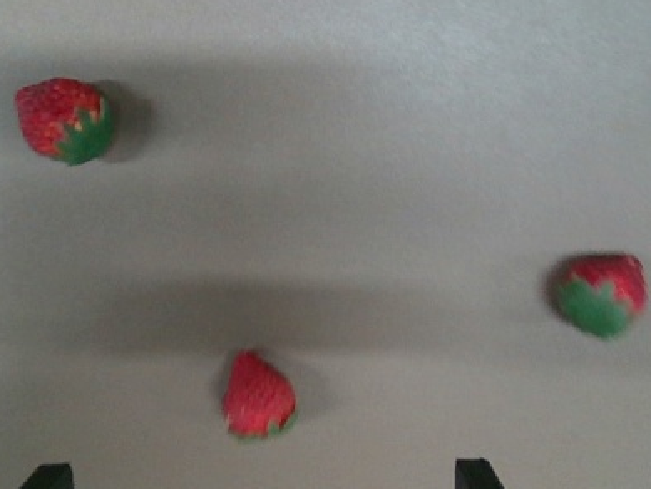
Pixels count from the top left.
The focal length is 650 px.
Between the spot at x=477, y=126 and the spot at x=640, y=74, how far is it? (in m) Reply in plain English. The 3D distance between the spot at x=640, y=74 and the spot at x=477, y=126 comes to 0.064 m.
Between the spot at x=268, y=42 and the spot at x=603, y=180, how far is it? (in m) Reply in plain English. The 3D distance between the spot at x=603, y=180 and the spot at x=268, y=42 comes to 0.143 m.
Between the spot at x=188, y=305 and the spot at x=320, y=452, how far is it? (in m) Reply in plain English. The 3D distance between the spot at x=320, y=452 and the spot at x=188, y=305 comes to 0.090 m.
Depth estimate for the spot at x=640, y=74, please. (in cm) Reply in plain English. In camera coordinates, the spot at x=640, y=74 has a depth of 24.9 cm.
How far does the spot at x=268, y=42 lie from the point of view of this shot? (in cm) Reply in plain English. In camera coordinates, the spot at x=268, y=42 has a depth of 24.5 cm.
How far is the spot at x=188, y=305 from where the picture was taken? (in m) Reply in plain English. From the viewpoint of this photo, the spot at x=188, y=305 is 0.273 m away.
